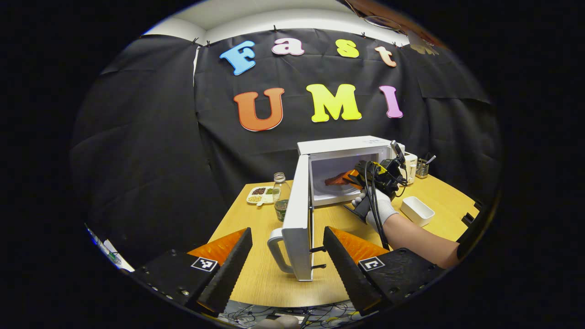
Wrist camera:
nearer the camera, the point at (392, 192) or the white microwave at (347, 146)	The point at (392, 192).
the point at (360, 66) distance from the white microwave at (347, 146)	0.80 meters.
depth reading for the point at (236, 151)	0.79 meters.
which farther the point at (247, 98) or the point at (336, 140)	The point at (247, 98).
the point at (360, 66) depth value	0.70 meters.
